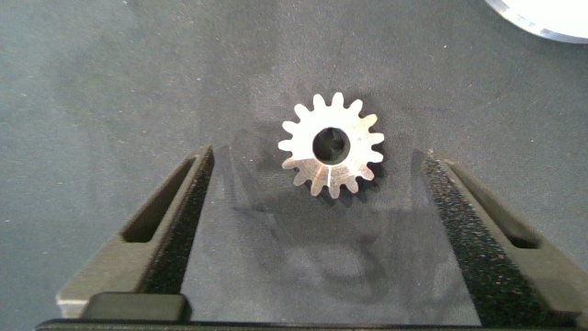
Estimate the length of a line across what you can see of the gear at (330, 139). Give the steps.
Real span ≈ 3.8 cm
Edges: (328, 191), (333, 97)
Span in pixels = √((333 − 328)² + (191 − 97)²) = 94 px
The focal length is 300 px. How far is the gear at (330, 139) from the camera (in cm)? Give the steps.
Distance = focal length × real span ÷ span in pixels = 300 × 3.8 ÷ 94 = 12.1 cm
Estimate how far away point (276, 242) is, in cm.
15.4
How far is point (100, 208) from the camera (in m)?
0.15
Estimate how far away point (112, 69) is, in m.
0.14
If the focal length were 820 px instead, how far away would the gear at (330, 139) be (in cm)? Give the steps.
Distance = focal length × real span ÷ span in pixels = 820 × 3.8 ÷ 94 = 33.1 cm
